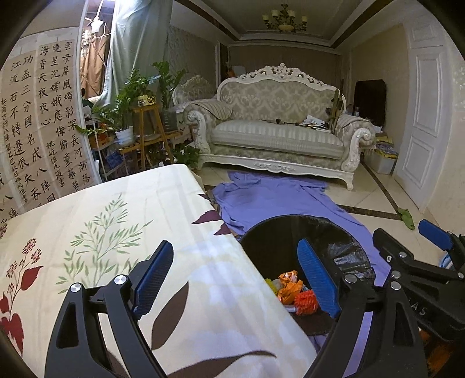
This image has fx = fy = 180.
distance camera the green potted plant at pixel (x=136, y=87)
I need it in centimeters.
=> 107.8
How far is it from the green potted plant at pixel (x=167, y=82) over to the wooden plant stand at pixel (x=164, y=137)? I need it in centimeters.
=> 47.9
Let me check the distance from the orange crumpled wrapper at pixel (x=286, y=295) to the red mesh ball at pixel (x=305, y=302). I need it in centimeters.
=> 4.6
